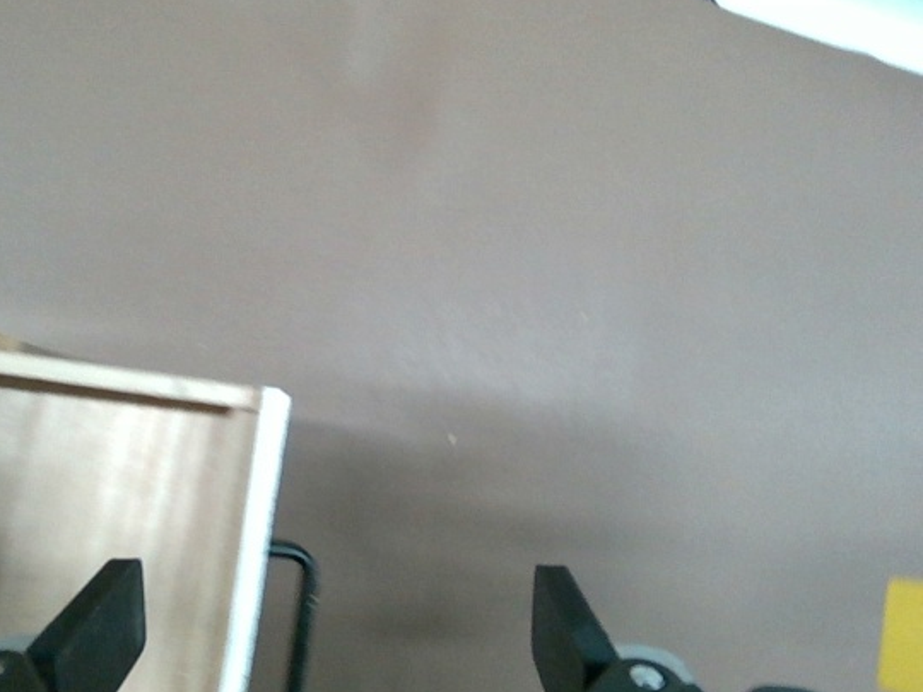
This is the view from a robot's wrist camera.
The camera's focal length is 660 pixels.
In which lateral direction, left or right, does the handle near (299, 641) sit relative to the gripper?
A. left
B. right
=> A
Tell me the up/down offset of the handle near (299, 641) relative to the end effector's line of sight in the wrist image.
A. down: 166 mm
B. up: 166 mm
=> A
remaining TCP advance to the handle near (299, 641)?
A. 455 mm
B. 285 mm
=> B
